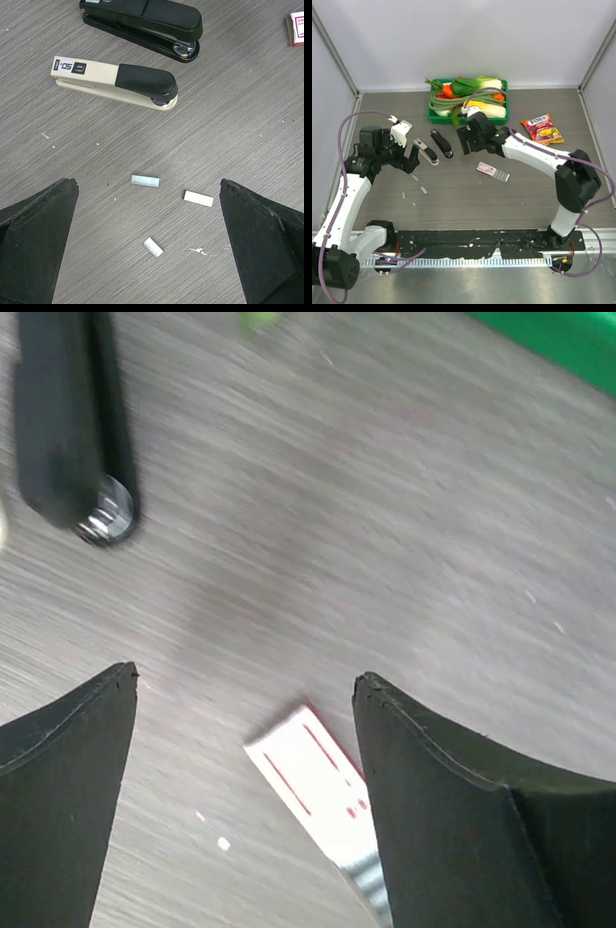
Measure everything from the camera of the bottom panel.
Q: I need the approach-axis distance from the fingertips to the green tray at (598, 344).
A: 0.139m
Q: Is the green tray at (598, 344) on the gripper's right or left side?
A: Right
